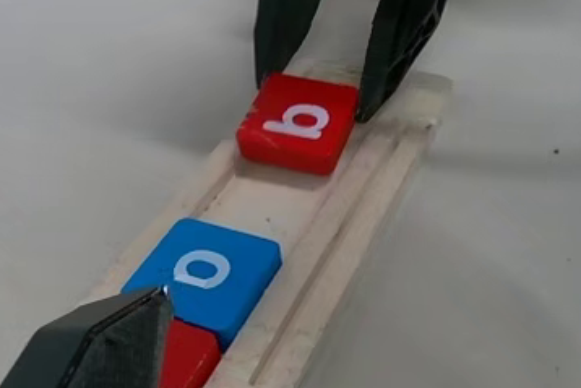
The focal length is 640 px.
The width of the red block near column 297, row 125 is 1.3 inches.
